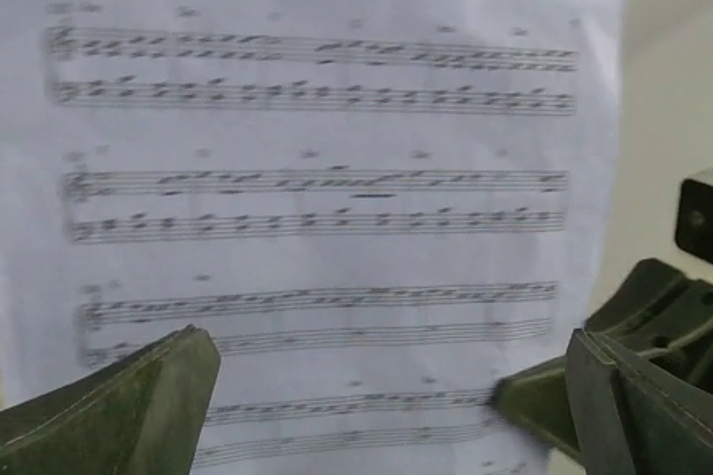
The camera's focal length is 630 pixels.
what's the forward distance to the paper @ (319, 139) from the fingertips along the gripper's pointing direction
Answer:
7.8 centimetres
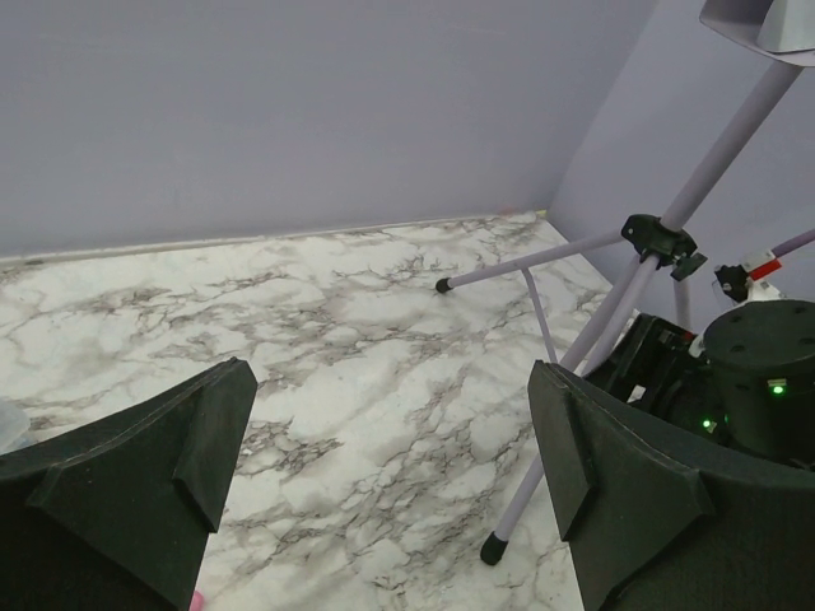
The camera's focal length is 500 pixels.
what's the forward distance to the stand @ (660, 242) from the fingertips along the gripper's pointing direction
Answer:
23.5 centimetres
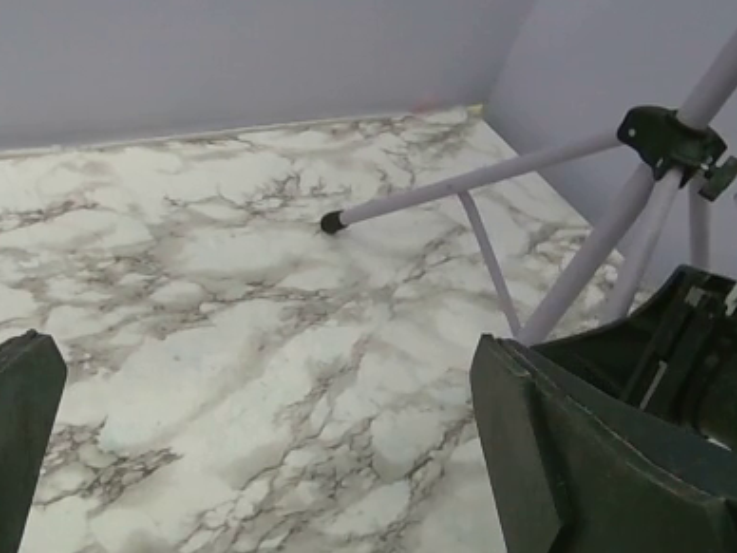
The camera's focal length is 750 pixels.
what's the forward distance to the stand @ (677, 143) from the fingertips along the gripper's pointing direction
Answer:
24.5 centimetres
